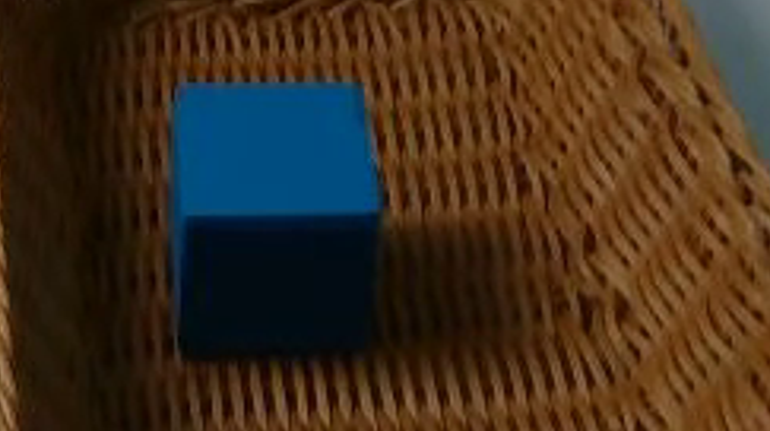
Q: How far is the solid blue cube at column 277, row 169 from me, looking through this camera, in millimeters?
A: 484 mm
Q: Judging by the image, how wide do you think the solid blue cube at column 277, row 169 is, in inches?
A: 2.0 in
